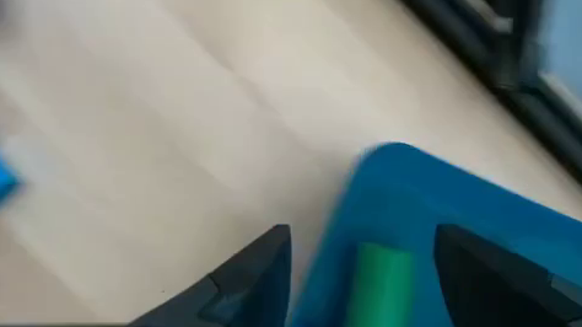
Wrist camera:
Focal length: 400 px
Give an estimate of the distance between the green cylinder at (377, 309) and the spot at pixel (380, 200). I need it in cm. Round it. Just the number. 6
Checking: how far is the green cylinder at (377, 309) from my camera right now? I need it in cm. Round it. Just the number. 19
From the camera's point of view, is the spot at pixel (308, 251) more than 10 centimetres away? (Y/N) Y
